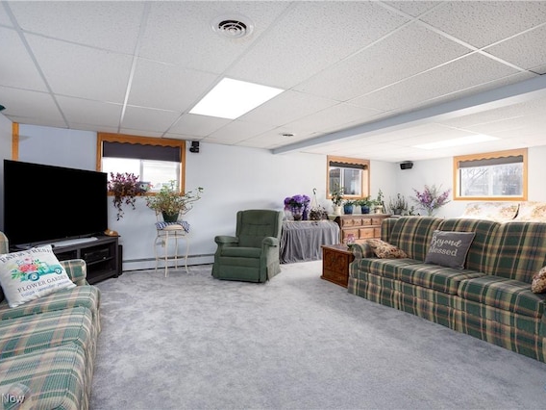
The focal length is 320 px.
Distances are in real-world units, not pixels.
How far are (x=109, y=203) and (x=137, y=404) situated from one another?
396cm

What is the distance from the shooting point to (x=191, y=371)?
2206 mm

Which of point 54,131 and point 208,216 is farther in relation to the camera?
point 208,216

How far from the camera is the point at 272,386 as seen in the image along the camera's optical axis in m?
2.03

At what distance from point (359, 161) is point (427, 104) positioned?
14.0ft

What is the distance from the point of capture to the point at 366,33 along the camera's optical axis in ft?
6.40

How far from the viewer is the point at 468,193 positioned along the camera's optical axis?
672cm

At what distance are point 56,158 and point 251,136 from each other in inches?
116

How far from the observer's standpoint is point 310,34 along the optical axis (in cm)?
198

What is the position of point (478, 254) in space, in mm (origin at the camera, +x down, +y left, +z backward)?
(524, -2175, -3305)

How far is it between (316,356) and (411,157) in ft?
19.6

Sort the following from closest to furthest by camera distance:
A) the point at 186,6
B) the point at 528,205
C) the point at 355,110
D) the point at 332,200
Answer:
the point at 186,6
the point at 355,110
the point at 528,205
the point at 332,200

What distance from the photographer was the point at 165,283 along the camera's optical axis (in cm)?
445

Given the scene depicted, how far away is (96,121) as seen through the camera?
434 cm

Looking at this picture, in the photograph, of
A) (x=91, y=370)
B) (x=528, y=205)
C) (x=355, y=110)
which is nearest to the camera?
(x=91, y=370)

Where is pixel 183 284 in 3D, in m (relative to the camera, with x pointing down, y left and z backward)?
(1.10, 1.24, -4.39)

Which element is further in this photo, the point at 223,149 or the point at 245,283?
the point at 223,149

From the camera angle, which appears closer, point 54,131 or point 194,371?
point 194,371

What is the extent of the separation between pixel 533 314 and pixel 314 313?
1834 mm

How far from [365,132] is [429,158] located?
3830mm

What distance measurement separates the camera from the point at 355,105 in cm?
342

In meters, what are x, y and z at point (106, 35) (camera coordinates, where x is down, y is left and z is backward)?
(-1.08, 1.06, -2.02)

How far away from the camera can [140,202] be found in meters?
5.36
